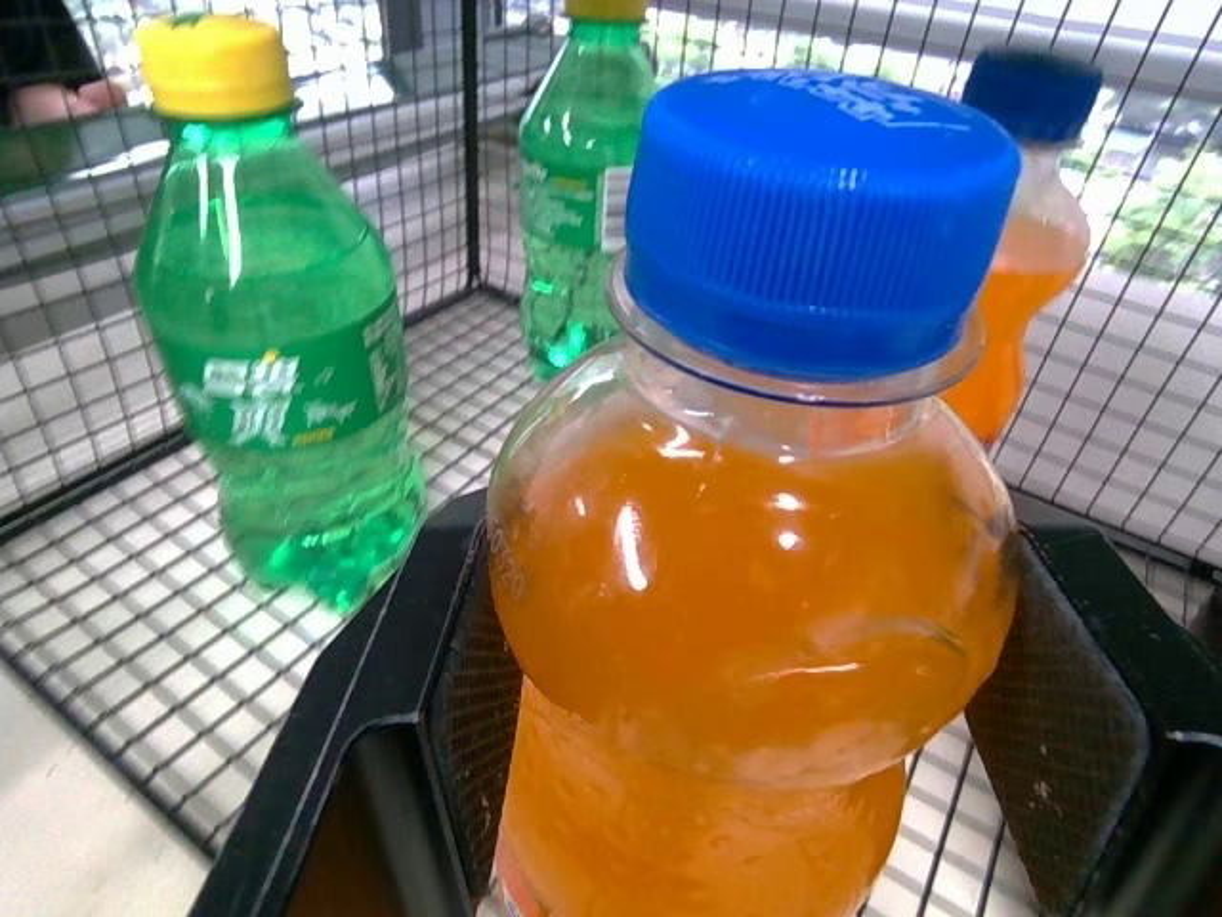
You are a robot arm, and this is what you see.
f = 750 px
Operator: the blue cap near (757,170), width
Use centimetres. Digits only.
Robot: 3
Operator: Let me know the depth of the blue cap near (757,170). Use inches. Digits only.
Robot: 2
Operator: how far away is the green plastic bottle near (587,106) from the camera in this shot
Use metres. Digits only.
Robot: 0.28
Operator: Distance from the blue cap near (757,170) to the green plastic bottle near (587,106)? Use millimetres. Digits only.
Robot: 250
